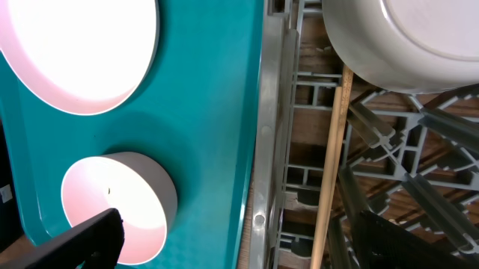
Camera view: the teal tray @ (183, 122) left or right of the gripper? Left
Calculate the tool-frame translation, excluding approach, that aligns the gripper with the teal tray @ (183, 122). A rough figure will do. 5cm to the left / 2cm down
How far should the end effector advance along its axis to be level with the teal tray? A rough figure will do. ~15cm
